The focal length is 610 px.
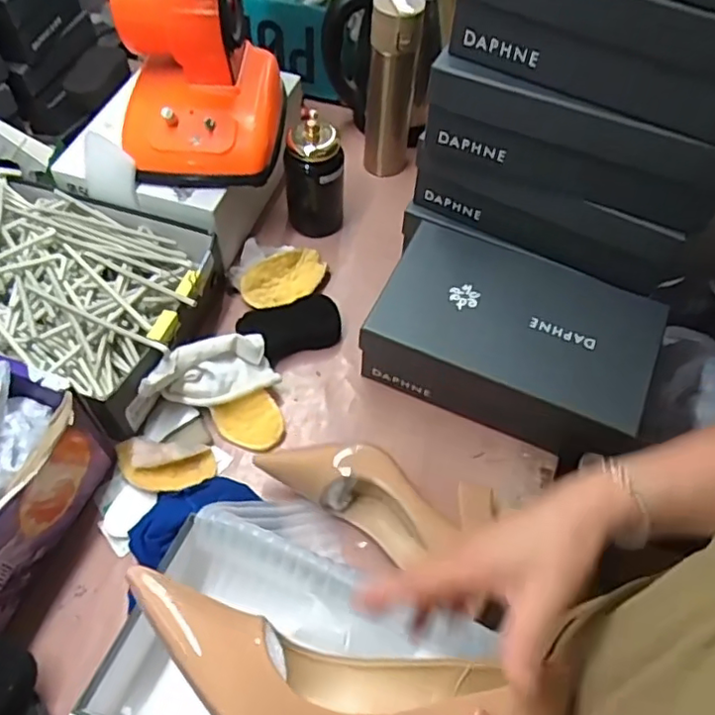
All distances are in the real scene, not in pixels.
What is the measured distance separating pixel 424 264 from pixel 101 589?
1.579ft

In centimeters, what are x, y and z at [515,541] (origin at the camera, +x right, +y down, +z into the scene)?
(9.3, 10.8, 35.3)

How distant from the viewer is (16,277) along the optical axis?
0.684 metres

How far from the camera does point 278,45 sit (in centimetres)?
98.2

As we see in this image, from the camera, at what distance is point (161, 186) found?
2.433 feet

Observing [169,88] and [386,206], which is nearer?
[169,88]

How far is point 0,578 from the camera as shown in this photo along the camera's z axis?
1.708ft

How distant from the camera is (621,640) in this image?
1.092 feet

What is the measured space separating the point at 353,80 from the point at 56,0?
464 millimetres

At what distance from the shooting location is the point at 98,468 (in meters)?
0.626

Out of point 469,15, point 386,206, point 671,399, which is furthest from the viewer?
point 386,206

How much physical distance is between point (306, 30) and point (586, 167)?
541mm

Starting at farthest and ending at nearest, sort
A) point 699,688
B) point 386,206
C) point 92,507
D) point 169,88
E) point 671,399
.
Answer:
1. point 386,206
2. point 671,399
3. point 169,88
4. point 92,507
5. point 699,688

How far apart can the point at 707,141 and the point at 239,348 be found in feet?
1.640

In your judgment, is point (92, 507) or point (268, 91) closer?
point (92, 507)

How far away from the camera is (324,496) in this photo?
62.0 centimetres

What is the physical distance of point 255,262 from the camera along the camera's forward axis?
30.74 inches

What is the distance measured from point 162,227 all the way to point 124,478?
31.1cm

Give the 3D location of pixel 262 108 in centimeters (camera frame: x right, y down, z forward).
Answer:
(-11.3, -29.5, 74.0)

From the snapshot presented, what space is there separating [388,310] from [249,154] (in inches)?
9.95

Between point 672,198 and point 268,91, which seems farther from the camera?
point 268,91

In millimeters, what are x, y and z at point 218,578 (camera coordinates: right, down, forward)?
(-133, 212, 566)

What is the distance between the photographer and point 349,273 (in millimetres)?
834
